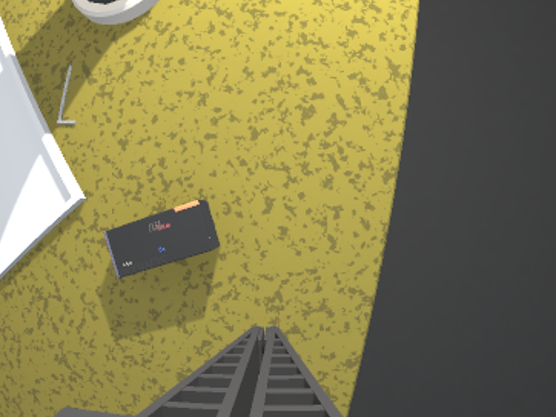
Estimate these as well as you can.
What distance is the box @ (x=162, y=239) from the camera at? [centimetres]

It's about 25.2 cm away.

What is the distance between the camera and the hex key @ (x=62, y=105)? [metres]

0.283 m, roughly.

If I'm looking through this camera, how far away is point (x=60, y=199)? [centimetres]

Point (x=60, y=199) sits about 28.3 cm away.

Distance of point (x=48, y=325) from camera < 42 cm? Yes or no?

yes

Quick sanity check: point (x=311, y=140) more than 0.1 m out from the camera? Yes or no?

yes

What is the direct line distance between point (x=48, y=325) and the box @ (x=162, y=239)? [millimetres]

152 mm

